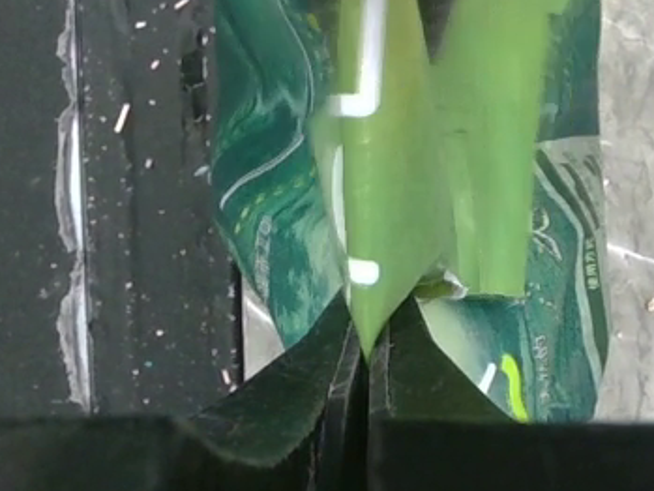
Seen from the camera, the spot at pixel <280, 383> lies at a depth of 93 millimetres.
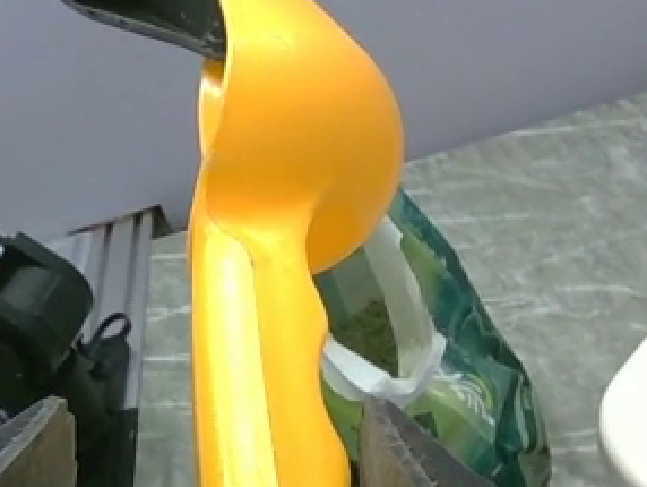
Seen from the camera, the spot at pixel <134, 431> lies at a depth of 607 millimetres.
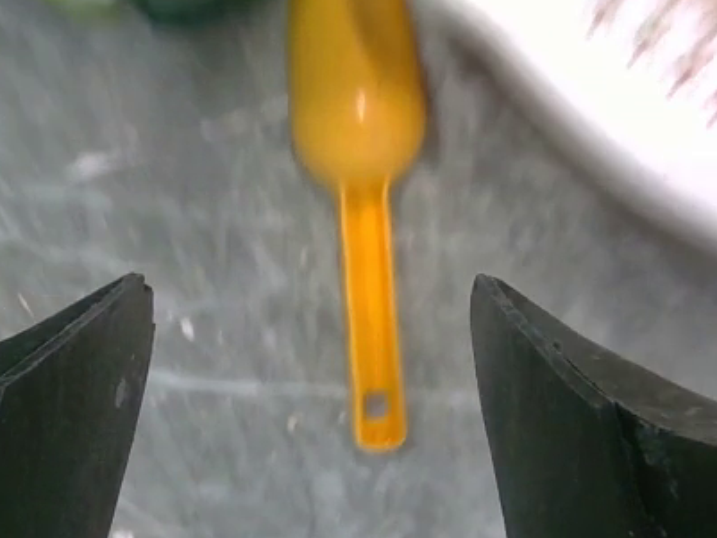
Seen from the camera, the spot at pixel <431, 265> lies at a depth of 329 millimetres.
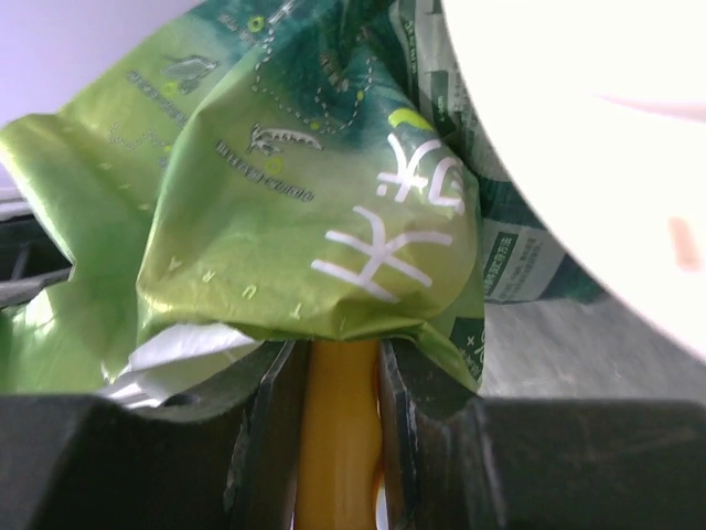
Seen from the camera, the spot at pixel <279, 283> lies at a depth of 108 millimetres.
